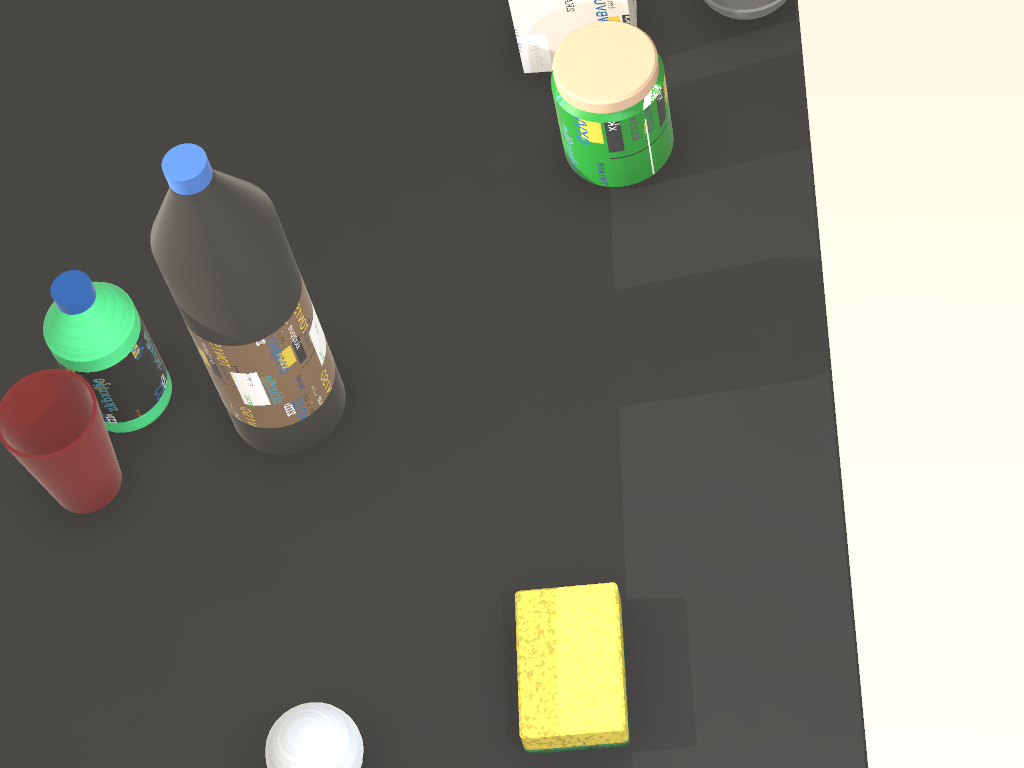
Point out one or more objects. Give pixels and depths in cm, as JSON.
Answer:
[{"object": "sponge", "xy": [571, 668], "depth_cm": 165.3}]

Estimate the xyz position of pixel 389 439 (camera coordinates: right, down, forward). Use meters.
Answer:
(-0.091, 0.041, 1.803)

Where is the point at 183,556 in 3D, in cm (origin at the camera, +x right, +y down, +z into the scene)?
(-24.1, 12.7, 177.6)

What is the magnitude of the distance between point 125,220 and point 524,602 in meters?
0.50

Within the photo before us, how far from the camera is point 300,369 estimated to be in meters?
1.73

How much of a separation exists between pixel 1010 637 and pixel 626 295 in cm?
81.2

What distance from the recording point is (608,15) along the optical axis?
1.90 meters

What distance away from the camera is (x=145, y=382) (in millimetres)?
1804

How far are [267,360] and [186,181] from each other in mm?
184

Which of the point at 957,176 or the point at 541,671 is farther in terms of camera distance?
the point at 957,176

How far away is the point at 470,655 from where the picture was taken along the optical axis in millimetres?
1702

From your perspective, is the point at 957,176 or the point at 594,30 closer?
the point at 594,30

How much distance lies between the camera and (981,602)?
2.48m

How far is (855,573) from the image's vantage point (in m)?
2.52

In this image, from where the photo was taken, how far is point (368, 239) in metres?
1.90

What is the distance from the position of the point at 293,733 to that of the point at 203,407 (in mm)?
323

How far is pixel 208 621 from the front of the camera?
1745 mm

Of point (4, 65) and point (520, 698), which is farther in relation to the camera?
point (4, 65)
